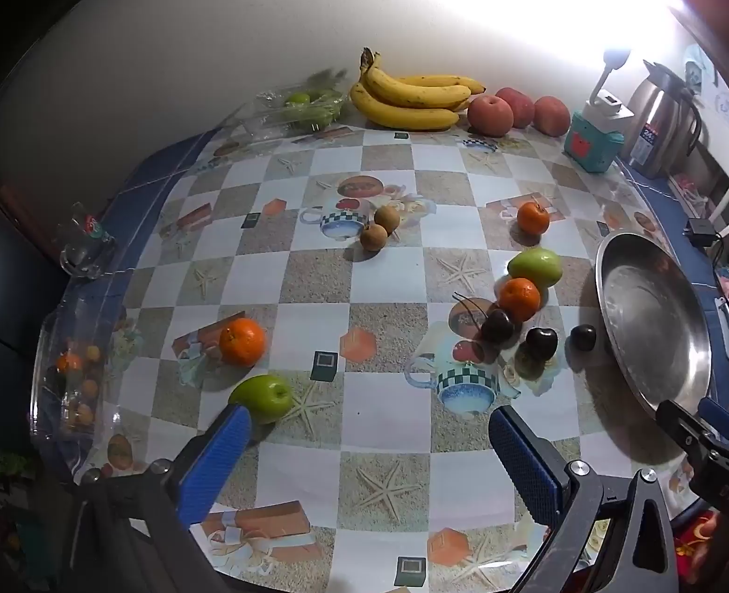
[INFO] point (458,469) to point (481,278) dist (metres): 0.169
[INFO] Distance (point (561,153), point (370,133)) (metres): 0.323
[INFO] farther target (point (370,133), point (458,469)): point (370,133)
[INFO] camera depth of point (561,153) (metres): 0.358
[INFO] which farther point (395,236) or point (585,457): point (395,236)
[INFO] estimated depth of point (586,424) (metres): 0.175
